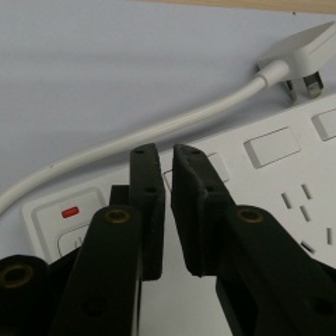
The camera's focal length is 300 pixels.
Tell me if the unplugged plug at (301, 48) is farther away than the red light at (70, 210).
Yes

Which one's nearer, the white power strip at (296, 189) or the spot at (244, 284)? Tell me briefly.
The spot at (244, 284), I think.

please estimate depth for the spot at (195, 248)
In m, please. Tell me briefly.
It's 0.083 m away.

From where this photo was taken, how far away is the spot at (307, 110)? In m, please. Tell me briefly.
It's roughly 0.166 m from the lens.

